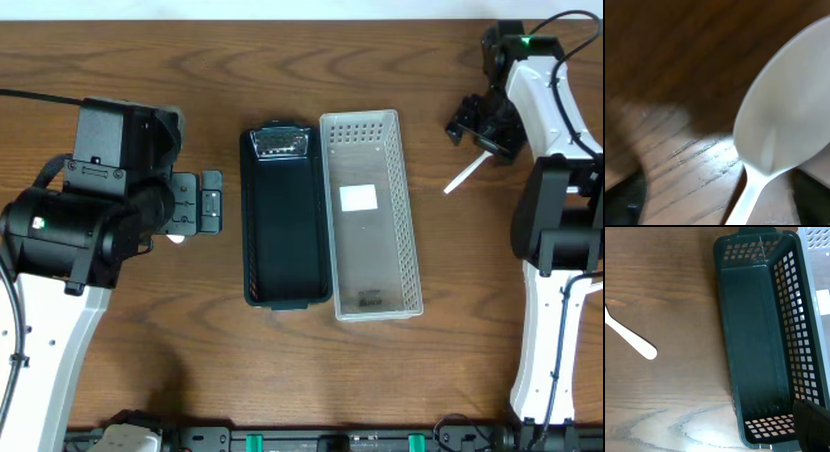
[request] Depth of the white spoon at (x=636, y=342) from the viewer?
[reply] 35.9 cm
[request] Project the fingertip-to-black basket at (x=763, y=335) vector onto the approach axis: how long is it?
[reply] 26.1 cm
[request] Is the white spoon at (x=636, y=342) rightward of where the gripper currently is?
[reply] No
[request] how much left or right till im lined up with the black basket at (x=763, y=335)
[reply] 12.3 cm to the right
